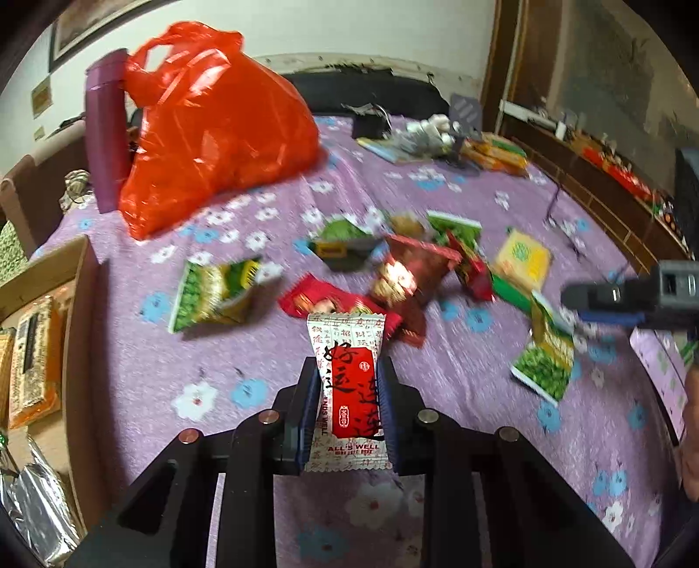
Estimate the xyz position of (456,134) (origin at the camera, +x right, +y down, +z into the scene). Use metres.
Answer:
(0.167, -0.247, 0.338)

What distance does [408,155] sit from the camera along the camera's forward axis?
1.204ft

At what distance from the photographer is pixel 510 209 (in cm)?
29.3

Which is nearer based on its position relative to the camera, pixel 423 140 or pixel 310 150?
pixel 310 150

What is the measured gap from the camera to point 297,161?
27.9 cm

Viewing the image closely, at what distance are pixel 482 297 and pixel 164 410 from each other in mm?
221

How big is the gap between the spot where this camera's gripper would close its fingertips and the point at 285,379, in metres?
0.04

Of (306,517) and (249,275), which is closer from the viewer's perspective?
(306,517)

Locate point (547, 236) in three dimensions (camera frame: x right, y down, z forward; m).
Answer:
(0.247, -0.072, 0.261)

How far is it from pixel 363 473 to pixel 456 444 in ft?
0.21

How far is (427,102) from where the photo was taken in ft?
3.83

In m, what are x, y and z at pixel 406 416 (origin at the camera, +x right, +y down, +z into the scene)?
(0.019, 0.040, 0.081)

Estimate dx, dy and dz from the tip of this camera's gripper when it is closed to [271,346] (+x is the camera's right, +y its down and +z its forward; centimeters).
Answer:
(-4.4, -0.5, 1.9)

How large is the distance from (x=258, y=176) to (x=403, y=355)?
0.23 metres

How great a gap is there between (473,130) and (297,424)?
447 millimetres

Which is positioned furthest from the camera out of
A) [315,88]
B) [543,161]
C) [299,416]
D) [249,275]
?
[315,88]

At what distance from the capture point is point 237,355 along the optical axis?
0.470ft

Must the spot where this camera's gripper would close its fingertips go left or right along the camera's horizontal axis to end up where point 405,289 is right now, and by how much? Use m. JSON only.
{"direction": "right", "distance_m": 0.032}

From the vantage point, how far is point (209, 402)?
12.2cm

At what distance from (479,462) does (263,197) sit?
0.896 ft

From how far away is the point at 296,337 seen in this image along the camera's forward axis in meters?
0.15

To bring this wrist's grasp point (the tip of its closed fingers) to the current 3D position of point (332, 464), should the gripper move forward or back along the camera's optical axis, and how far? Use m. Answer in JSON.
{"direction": "back", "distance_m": 0.036}

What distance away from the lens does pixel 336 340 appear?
0.398 feet

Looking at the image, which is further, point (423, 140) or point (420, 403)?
point (423, 140)

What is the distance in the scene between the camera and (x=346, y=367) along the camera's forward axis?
0.11 metres

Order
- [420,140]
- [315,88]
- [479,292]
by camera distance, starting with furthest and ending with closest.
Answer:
[315,88], [420,140], [479,292]

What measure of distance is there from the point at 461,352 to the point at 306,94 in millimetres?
1424
